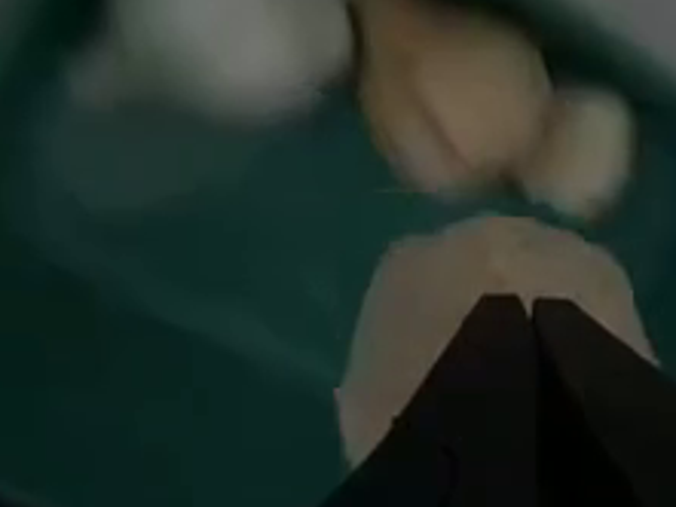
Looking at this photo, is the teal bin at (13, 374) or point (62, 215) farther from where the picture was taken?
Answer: Point (62, 215)
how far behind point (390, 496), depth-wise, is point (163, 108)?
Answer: 7.9 inches
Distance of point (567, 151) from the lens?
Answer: 9.6 inches
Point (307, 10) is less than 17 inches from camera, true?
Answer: Yep
